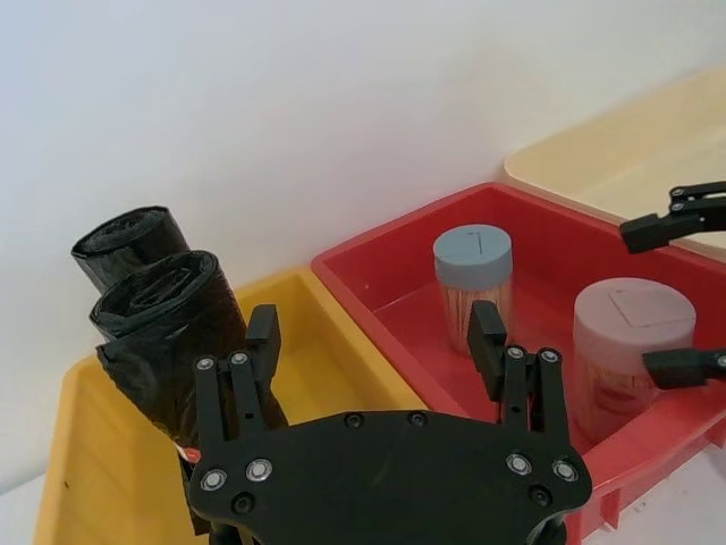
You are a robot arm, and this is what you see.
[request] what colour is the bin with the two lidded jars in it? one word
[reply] Red
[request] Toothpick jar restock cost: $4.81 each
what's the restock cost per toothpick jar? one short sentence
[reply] The restock cost is $4.81 per jar.
[request] Depth-wise, which is further back, the yellow plastic bin at (74, 476) or the black rolled-plastic garbage bag at (159, 329)?
[reply] The yellow plastic bin
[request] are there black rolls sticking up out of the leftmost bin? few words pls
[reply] Yes, two black rolls
[request] What's the camera depth reading for the spot at pixel (362, 449)? (in centimeters)
[reply] Roughly 10.5 cm
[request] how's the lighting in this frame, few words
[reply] Bright enough, fairly even
